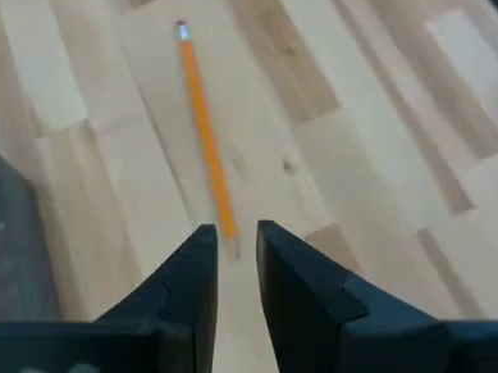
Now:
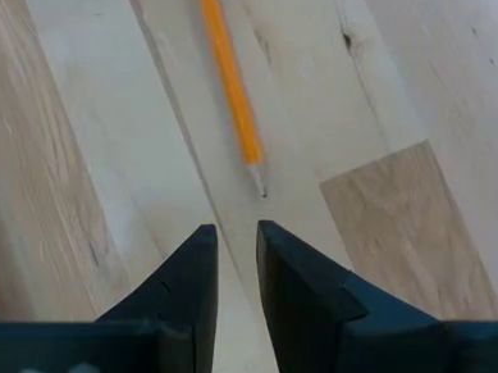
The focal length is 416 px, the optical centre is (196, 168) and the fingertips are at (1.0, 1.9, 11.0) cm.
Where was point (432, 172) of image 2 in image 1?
[340, 241]
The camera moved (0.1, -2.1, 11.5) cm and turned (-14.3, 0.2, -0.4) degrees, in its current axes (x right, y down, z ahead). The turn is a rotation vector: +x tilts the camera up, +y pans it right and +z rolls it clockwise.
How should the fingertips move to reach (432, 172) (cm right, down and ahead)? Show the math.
In image 1: (340, 241)
Lens distortion: small
Without the rotation = (340, 241) rotated by (14.3, -0.2, 0.4) degrees = (336, 137)
Parallax in x = 336 - 432 = -96 px
Pixels from centre = 336 - 196 = 140 px
Depth = (focal length * move right - pixels from centre * move ahead) / parallax = (416 * 0.1 - 140 * 11.5) / (-96) = (41.6 - 1610) / (-96) = -1568.4 / (-96) = 16.3 cm
Right of the camera = (x - centre x) * depth / focal length = (432 - 196) * 16.3 / 416 = 9.2 cm
Down from the camera = (y - centre y) * depth / focal length = (172 - 168) * 16.3 / 416 = 0.2 cm
Offset = (right, down, depth) - fingertips = (9.2, 0.2, 16.3) - (1.0, 1.9, 11.0) = (8.2, -1.7, 5.3) cm
If I closed now, would that point be between the fingertips? no
